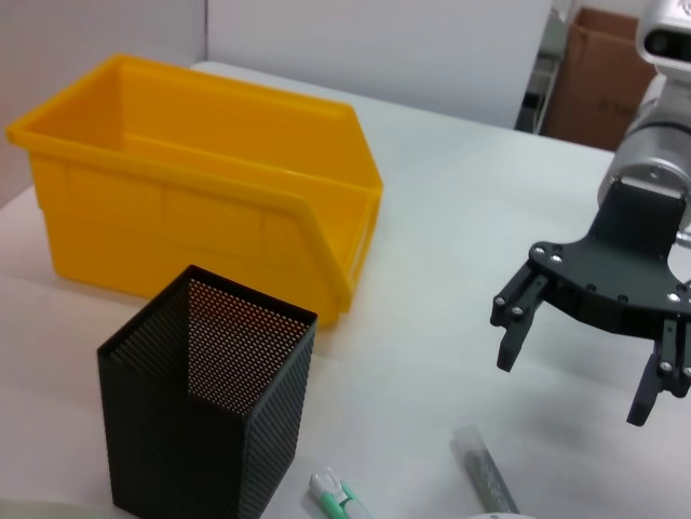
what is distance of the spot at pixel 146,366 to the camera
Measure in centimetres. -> 31.8 cm
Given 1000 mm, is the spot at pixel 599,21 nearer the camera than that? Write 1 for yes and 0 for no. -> 0
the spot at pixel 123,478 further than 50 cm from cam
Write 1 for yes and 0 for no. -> 0
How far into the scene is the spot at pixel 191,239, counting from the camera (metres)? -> 0.415 m
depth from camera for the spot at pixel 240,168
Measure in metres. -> 0.517 m
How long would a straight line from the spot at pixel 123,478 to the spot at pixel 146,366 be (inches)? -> 2.2 in
